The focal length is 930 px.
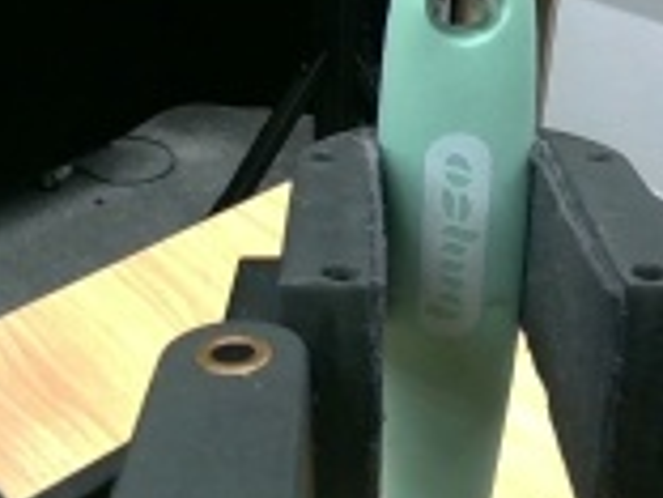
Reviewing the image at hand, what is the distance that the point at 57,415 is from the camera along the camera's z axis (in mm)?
587

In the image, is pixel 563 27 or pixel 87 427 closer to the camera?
pixel 87 427

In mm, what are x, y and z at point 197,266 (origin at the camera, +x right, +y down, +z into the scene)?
(-99, 11, 705)

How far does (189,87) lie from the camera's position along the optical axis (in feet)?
6.703

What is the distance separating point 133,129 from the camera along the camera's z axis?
2177 mm

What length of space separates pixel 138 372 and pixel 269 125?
3.837 feet

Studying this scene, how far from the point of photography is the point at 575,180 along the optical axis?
0.298 ft

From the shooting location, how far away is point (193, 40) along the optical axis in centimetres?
198.3

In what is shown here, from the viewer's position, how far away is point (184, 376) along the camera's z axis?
2.71 inches

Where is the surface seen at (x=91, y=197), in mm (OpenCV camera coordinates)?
(-501, -112, 1964)

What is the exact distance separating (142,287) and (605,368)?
24.74 inches

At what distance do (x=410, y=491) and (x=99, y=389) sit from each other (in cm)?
50.2

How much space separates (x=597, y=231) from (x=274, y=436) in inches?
1.43

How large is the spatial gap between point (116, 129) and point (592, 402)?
6.460 ft

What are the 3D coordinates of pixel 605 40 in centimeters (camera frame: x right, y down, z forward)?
(50.0, -38.0, 163.2)

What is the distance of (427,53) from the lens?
0.093m

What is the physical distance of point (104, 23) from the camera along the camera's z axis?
1.820 m

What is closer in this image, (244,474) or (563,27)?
(244,474)

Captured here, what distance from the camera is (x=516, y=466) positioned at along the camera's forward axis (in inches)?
21.50

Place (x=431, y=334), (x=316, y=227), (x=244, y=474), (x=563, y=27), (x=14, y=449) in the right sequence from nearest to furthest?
1. (x=244, y=474)
2. (x=316, y=227)
3. (x=431, y=334)
4. (x=14, y=449)
5. (x=563, y=27)

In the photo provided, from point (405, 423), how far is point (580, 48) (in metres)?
1.671

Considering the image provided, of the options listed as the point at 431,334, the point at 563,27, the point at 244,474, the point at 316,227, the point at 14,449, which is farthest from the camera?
the point at 563,27

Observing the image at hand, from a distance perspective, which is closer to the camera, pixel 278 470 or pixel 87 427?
pixel 278 470
